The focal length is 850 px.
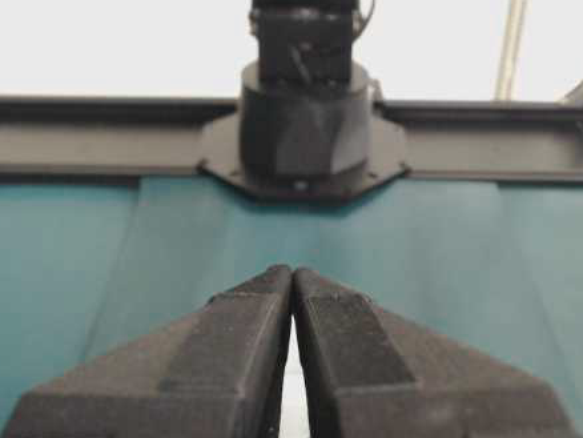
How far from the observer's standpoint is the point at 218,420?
0.298ft

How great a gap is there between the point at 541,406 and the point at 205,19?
1.11m

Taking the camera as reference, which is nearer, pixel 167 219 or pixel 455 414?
pixel 455 414

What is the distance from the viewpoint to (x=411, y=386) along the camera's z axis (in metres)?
0.10

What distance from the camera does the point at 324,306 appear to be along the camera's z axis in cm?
13.2

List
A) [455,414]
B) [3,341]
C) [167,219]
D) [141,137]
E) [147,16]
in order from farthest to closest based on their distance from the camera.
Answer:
[147,16], [141,137], [167,219], [3,341], [455,414]

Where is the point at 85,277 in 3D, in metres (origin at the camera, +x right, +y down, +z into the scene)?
(-0.156, 0.044, 0.642)

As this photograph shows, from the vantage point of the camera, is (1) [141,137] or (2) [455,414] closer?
(2) [455,414]

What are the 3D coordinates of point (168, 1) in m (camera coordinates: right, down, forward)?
(-0.164, -0.290, 1.142)

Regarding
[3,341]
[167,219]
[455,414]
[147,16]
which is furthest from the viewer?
[147,16]

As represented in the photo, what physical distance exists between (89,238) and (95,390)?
61.5 cm

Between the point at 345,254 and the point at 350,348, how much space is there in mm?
553

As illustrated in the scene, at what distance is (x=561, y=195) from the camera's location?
768 mm

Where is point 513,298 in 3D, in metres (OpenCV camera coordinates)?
(0.161, 0.058, 0.614)

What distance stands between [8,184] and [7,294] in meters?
0.19

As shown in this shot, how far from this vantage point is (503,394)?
0.301 ft

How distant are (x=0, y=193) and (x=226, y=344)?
69.7cm

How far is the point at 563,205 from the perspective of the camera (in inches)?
29.59

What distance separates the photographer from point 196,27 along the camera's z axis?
1.16 meters

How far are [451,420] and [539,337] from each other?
50.8cm

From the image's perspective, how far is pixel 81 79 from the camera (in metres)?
1.20

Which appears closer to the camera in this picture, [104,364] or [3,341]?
[104,364]

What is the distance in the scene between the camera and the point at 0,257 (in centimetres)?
66.7
